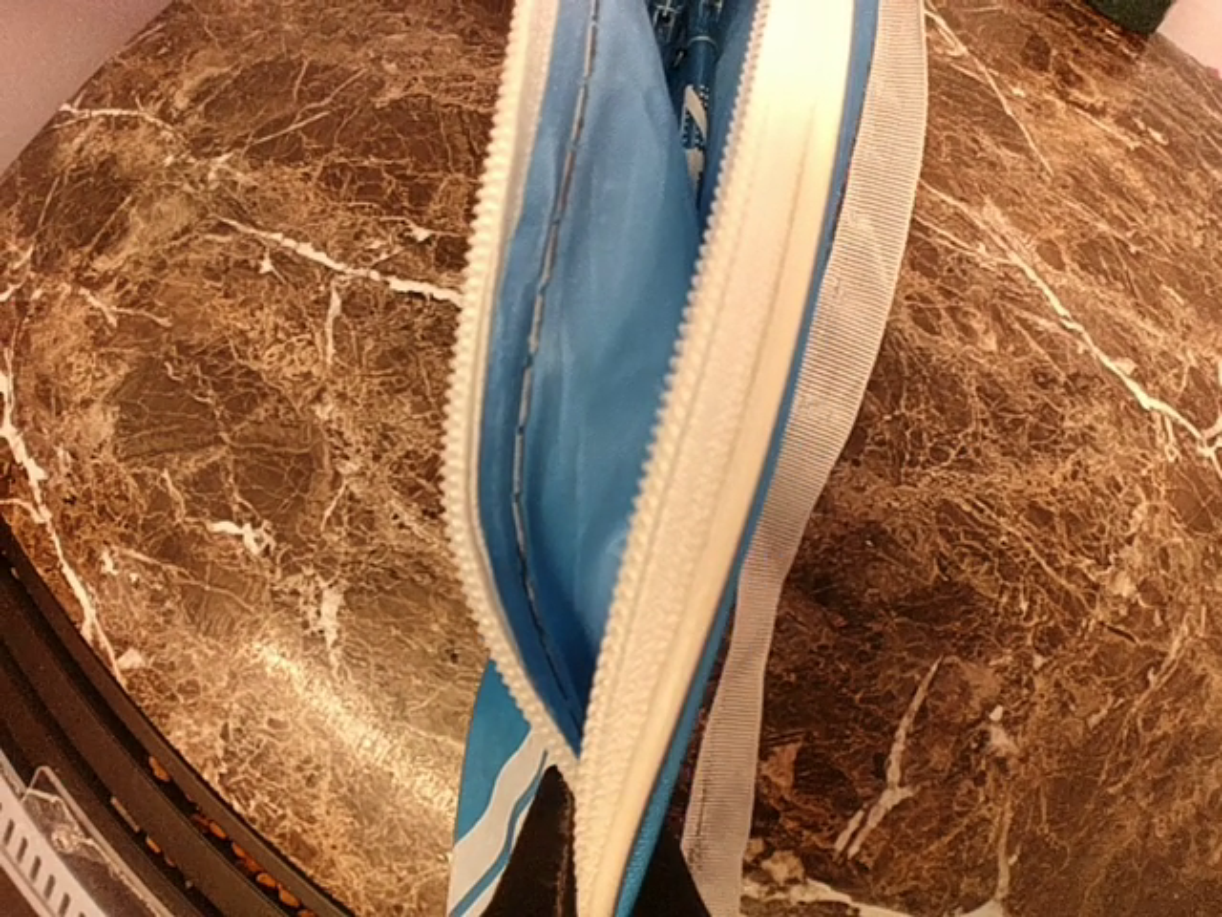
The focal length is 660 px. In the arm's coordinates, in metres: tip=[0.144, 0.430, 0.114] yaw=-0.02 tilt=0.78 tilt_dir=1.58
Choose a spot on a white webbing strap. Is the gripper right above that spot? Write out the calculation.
White webbing strap: at (871, 234)
Going straight down, the gripper lands at: (609, 736)
Offset right in the image ≈ 0.107 m
Offset up in the image ≈ 0.180 m
Image right, in the arm's axes = (cos(yaw), sin(yaw)) = (cos(-0.02), sin(-0.02)) = (1.000, -0.020)
Image up, in the arm's axes = (-sin(yaw), cos(yaw)) = (0.020, 1.000)
Move = offset right × image right + offset up × image up = 0.107 × (1.000, -0.020) + 0.180 × (0.020, 1.000) = (0.111, 0.178) m
Goal = tip + move = (0.144, 0.430) + (0.111, 0.178) = (0.255, 0.608) m
Length of the move = √(0.111² + 0.178²) = 0.210 m
Lined up (within 0.02 m)? 0.210 ≥ 0.02, so no
